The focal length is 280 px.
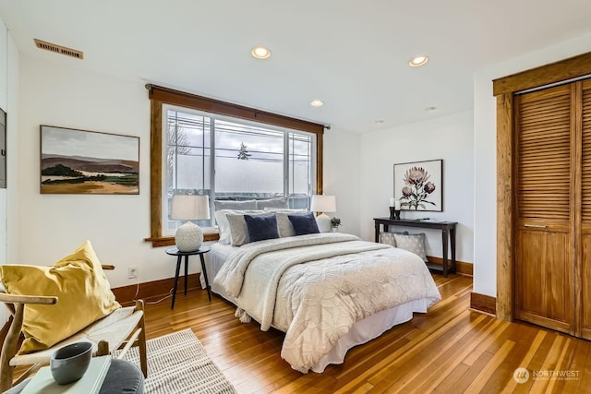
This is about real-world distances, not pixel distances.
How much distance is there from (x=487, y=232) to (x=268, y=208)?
2548 millimetres

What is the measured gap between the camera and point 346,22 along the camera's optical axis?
79.4 inches

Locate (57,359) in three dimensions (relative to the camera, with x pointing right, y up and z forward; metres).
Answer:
(-0.88, -0.60, 1.02)

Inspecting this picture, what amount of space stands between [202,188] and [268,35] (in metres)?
2.13

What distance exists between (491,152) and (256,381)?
2.83m

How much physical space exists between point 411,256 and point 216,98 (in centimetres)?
296

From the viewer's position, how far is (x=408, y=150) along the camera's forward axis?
475 centimetres

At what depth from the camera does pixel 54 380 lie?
1006mm

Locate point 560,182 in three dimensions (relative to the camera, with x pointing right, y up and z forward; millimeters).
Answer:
(2251, 125, 2334)

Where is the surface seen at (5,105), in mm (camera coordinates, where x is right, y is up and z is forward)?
(-2227, 701, 2111)

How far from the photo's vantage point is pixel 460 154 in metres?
4.14

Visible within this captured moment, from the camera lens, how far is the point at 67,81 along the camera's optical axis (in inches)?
106

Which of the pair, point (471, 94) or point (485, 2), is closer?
point (485, 2)

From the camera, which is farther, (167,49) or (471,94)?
(471,94)

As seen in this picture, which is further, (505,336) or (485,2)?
(505,336)

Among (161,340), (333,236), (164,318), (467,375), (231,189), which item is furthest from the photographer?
(231,189)

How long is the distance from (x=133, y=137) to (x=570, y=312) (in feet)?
14.5

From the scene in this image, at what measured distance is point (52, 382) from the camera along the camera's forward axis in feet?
3.30

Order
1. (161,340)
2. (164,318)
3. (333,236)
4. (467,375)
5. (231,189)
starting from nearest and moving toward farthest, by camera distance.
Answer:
(467,375) → (161,340) → (164,318) → (333,236) → (231,189)

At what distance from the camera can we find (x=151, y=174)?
314 cm

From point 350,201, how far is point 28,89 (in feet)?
15.1

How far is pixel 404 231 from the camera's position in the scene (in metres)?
4.76

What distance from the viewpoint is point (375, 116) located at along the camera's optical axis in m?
4.35
